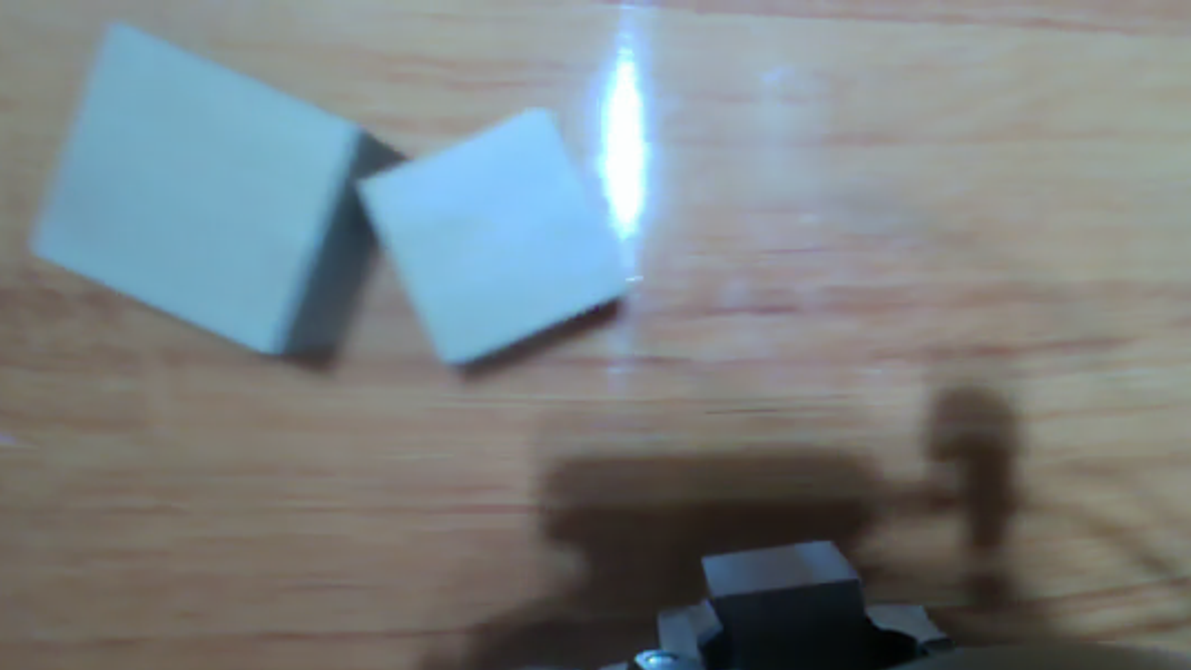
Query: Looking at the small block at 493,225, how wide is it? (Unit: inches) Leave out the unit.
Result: 1.9
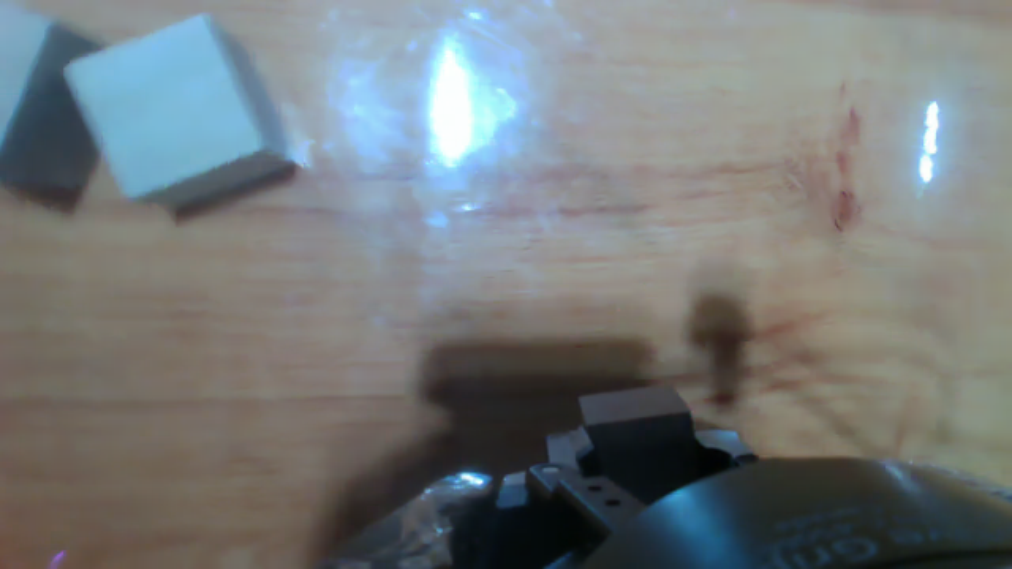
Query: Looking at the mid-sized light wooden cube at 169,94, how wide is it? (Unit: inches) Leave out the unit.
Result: 2.4
